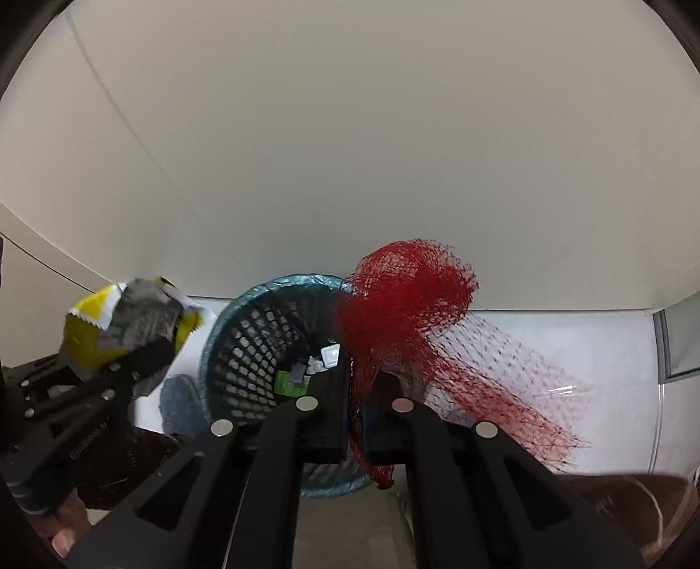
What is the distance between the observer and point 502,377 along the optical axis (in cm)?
50.8

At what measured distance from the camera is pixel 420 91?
107mm

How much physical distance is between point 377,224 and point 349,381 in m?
0.161

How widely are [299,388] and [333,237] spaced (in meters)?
0.339

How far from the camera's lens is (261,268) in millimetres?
333

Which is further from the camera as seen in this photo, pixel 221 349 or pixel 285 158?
pixel 221 349

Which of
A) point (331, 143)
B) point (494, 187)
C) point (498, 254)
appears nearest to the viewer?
point (331, 143)

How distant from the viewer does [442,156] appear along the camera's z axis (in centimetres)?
14.9

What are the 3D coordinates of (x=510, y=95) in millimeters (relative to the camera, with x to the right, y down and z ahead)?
(80, -98, 97)

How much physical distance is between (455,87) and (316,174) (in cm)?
10.8

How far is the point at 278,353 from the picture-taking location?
0.476 metres

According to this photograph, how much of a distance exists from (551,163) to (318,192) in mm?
171

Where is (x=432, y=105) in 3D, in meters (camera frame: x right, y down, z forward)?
(0.039, -0.094, 0.115)

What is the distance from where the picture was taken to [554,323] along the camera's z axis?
0.537 meters

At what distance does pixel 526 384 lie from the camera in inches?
19.61

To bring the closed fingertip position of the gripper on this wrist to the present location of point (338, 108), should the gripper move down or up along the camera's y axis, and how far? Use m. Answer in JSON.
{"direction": "up", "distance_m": 0.131}

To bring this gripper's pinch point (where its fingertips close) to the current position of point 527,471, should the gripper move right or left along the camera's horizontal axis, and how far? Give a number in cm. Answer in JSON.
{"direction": "right", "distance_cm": 4.4}

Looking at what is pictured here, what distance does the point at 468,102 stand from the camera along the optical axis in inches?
4.25

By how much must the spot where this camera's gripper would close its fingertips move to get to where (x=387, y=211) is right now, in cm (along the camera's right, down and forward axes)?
(2.3, -9.6, 8.1)

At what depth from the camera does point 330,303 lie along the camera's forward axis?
0.362 m

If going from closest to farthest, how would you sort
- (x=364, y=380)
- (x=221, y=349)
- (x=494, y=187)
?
(x=364, y=380)
(x=494, y=187)
(x=221, y=349)

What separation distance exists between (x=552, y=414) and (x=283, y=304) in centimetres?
64.8

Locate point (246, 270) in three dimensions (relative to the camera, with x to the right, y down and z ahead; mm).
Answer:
(-149, -19, 343)

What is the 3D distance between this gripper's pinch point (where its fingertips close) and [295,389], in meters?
0.395

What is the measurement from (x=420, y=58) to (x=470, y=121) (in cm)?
4.8

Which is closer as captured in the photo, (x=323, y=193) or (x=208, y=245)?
(x=323, y=193)

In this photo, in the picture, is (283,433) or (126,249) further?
(126,249)
